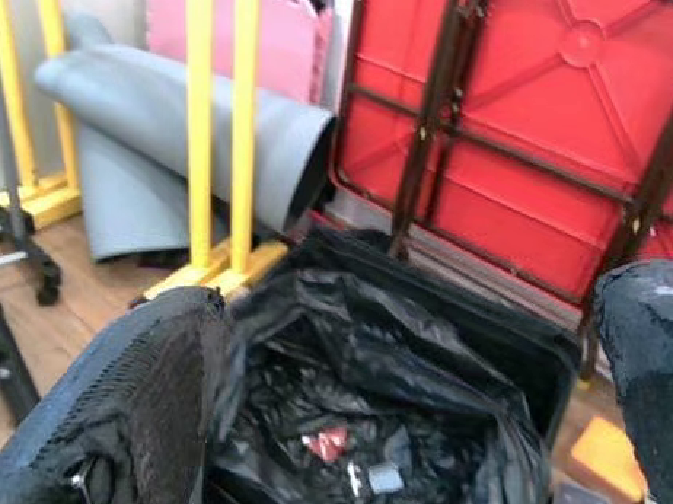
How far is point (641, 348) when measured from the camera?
8.3 cm

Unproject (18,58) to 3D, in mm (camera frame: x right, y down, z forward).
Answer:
(-679, -412, 1276)

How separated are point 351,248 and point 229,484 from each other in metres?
0.388

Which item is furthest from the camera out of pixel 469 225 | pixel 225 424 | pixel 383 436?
pixel 469 225

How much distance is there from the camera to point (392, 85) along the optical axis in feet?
3.688

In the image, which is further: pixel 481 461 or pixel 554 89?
pixel 554 89

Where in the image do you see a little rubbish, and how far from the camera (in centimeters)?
(350, 450), 86.8 centimeters

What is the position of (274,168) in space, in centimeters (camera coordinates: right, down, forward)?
(-11.7, -15.9, 113.5)

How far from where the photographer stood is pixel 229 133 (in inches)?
44.11

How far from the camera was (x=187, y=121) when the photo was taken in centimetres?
114.3

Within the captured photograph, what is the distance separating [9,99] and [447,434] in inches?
44.25

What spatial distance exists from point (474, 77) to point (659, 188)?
0.350 meters

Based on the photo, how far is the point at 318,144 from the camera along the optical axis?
1226mm

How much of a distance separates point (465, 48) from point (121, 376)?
996 mm

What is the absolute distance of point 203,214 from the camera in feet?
3.831

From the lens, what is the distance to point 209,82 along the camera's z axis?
3.382 ft

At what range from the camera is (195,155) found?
109.3cm
